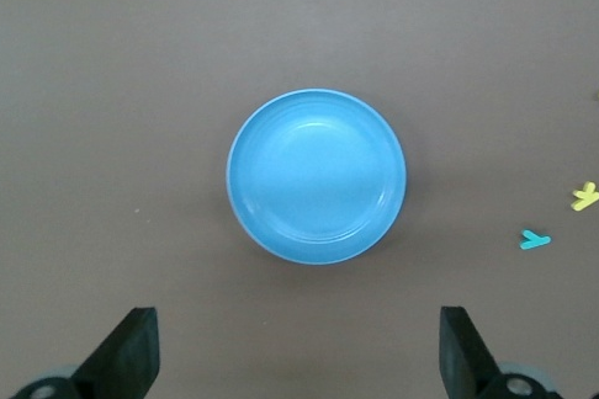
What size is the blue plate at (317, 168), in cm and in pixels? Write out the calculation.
Physical span ~ 19.6 cm
Opposite edges: (227, 176), (404, 176)
Apparent span = 404 - 227 = 177 px
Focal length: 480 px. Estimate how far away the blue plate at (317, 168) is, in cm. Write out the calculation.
Distance from the camera = focal length * physical span / apparent span = 480 * 19.6 / 177 = 53.2 cm
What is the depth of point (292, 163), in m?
0.544
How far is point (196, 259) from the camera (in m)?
0.564
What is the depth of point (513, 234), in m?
0.555
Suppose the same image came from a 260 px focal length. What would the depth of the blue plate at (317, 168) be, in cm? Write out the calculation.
Distance from the camera = focal length * physical span / apparent span = 260 * 19.6 / 177 = 28.8 cm
